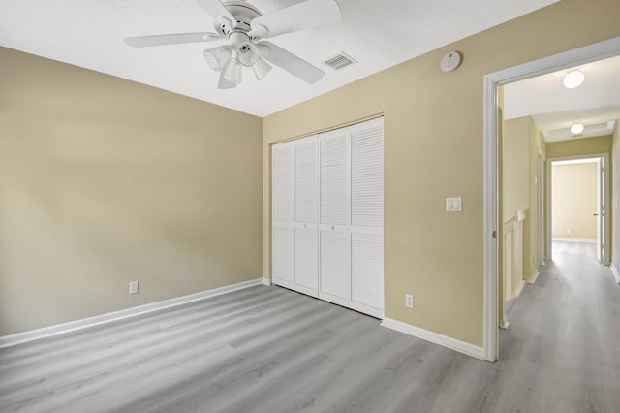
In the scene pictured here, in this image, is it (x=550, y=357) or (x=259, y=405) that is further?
(x=550, y=357)

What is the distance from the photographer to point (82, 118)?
8.76 feet

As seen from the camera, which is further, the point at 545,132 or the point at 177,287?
the point at 545,132

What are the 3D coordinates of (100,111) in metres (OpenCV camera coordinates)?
(-2.12, -0.96, 2.76)

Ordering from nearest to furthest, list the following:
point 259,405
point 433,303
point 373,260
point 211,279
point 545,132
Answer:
point 259,405, point 433,303, point 373,260, point 211,279, point 545,132

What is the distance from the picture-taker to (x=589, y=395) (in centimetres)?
169

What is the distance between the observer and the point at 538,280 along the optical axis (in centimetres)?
420

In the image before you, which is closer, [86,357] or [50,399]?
[50,399]

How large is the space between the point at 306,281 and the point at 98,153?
2.73 meters

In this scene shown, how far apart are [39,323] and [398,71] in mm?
4018

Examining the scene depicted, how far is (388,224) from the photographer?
106 inches

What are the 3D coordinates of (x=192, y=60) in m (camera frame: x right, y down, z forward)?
(-1.09, -1.35, 2.54)

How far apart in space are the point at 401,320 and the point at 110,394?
2.29m

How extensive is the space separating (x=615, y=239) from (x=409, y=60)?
5.00 m

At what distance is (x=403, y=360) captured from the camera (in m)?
2.10

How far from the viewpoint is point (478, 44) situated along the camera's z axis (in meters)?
2.12

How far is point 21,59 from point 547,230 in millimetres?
8327

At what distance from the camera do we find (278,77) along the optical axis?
283 cm

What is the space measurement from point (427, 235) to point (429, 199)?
318mm

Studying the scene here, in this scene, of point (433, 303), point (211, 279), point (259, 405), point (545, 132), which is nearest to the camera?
point (259, 405)

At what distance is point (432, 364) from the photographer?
6.68ft

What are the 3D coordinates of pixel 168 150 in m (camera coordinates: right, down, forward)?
(-1.67, -0.65, 3.21)

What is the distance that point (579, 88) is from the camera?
3.09 m
